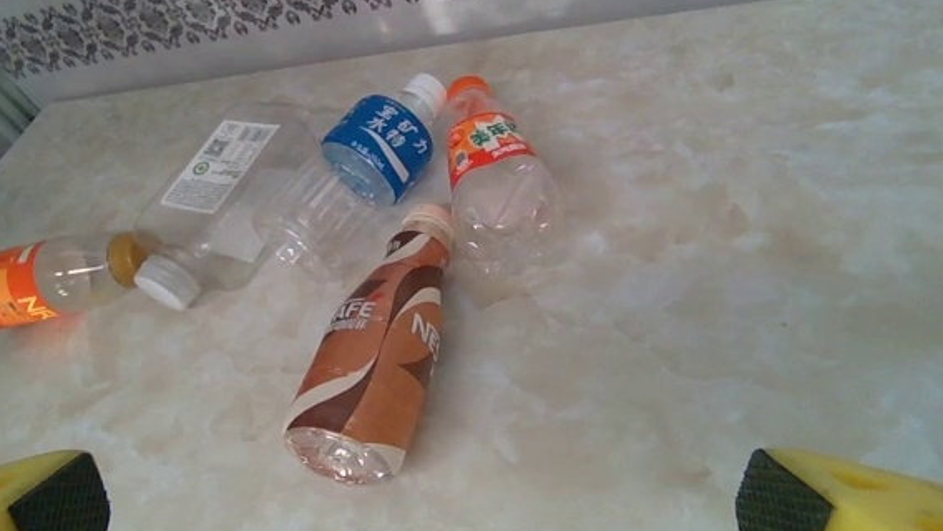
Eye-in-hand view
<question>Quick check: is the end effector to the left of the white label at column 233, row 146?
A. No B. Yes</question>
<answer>A</answer>
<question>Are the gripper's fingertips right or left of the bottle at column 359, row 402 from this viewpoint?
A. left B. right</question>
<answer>B</answer>
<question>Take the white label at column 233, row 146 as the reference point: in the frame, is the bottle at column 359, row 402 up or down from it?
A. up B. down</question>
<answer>B</answer>
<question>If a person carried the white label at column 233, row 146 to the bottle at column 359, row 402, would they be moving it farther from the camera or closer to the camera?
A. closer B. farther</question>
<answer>A</answer>
